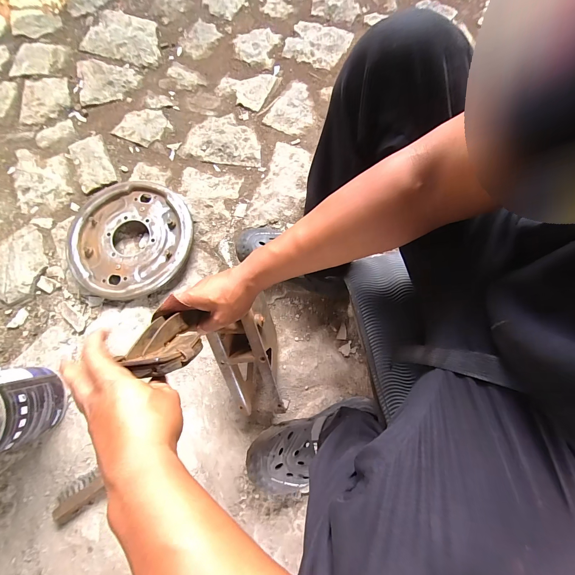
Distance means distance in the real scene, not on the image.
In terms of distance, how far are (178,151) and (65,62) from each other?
49.0 cm

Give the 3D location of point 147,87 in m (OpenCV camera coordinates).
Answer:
(-0.414, -0.594, 0.862)

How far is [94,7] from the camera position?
3.017 ft

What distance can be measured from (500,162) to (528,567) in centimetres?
28.1

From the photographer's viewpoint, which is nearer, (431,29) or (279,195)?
(431,29)

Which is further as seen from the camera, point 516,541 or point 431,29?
point 431,29

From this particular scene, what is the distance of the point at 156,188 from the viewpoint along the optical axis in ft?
2.405

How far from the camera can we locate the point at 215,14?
0.928m

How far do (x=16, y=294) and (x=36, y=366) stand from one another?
19.5 centimetres

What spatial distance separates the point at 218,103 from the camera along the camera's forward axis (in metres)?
0.841

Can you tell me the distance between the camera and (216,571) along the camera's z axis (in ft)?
0.508

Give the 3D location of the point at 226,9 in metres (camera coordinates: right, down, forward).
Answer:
(-0.194, -0.887, 0.926)

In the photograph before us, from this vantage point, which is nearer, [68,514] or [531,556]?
[531,556]

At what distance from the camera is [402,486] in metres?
0.218

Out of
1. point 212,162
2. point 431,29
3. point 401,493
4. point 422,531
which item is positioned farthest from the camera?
point 212,162

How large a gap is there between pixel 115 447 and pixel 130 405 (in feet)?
0.100

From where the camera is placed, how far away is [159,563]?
0.164 metres

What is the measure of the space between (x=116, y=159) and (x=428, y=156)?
2.737ft

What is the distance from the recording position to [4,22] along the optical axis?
92.4 centimetres

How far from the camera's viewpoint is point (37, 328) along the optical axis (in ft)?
2.291

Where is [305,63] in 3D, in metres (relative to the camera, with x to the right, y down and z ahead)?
(0.054, -0.667, 0.863)

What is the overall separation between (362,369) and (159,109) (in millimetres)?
894

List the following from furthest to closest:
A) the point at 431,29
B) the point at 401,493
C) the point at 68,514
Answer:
the point at 68,514 > the point at 431,29 > the point at 401,493
